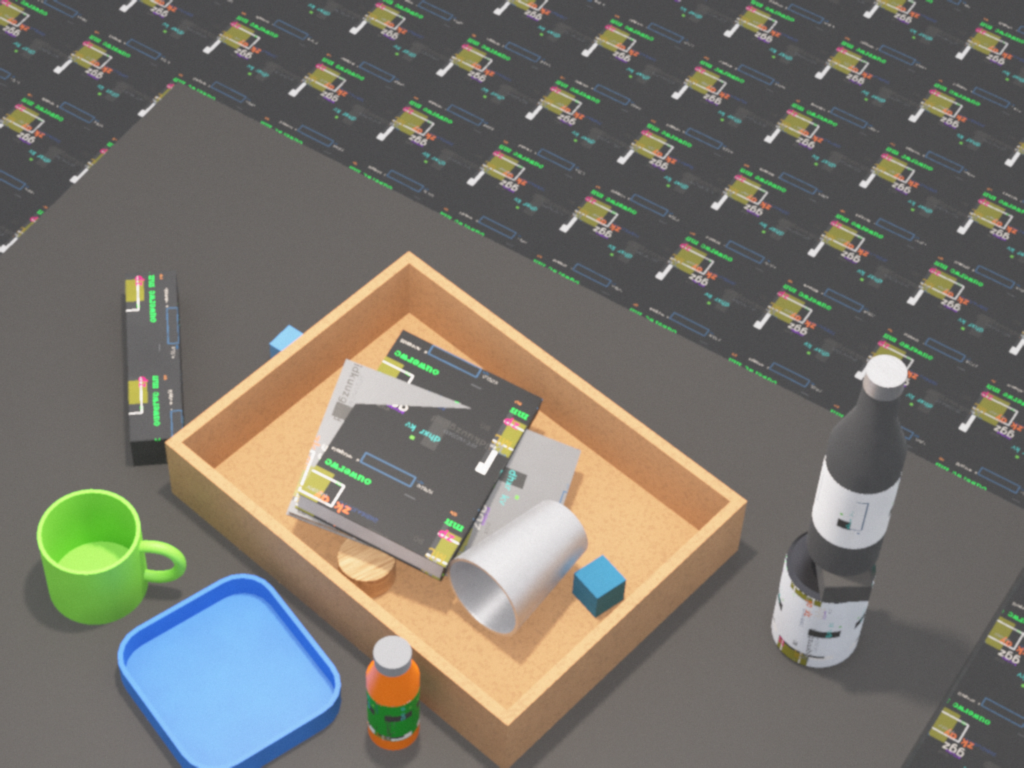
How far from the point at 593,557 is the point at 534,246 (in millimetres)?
1464

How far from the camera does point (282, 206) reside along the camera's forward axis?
2360 millimetres

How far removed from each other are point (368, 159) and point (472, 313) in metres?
1.48

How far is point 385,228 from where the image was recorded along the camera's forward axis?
7.701 feet

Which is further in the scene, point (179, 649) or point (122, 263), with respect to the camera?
point (122, 263)

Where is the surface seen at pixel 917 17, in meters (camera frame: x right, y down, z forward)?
(0.640, -0.579, 3.856)

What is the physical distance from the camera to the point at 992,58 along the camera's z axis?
3.81 meters

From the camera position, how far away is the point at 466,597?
2065 mm

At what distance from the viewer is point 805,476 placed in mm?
2185

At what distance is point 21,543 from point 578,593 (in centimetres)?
48.4

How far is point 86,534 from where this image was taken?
2102mm

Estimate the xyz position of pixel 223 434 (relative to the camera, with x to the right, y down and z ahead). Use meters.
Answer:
(-0.253, 0.044, 2.143)

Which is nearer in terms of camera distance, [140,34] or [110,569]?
[110,569]

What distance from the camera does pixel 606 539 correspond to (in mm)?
2133

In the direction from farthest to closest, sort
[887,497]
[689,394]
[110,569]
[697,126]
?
1. [697,126]
2. [689,394]
3. [110,569]
4. [887,497]

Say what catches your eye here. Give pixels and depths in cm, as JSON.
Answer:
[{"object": "book", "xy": [420, 458], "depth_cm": 209.3}, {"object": "mug", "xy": [99, 557], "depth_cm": 210.5}]

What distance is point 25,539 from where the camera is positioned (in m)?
2.12

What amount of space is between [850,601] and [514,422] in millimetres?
347
